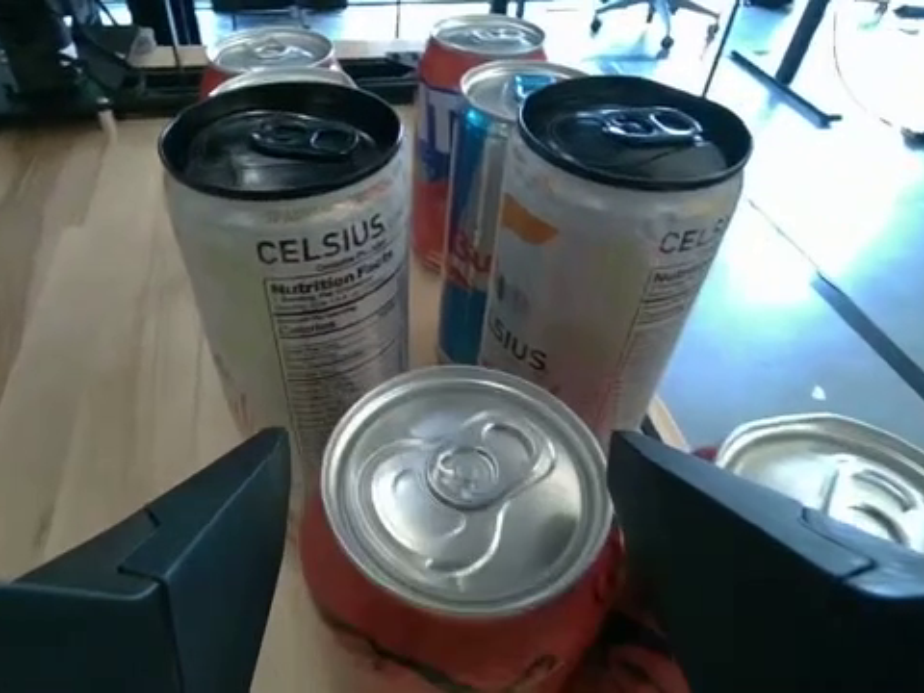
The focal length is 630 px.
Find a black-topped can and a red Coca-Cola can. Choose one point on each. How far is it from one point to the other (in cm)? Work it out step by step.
Black-topped can: pixel (628, 154), depth ≈ 13.8 cm
Red Coca-Cola can: pixel (272, 47), depth ≈ 26.7 cm
Gap in the image plane ≈ 13.8 cm
Depth gap = 26.7 - 13.8 = 12.9 cm
Total distance = sqrt(gap in the image plane^2 + depth gap^2) = sqrt(13.8^2 + 12.9^2) = 18.9 cm
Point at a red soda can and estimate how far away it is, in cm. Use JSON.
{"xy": [474, 39], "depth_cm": 28.0}
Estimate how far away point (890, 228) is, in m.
2.000
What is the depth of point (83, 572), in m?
0.059
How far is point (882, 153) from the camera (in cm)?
236.5
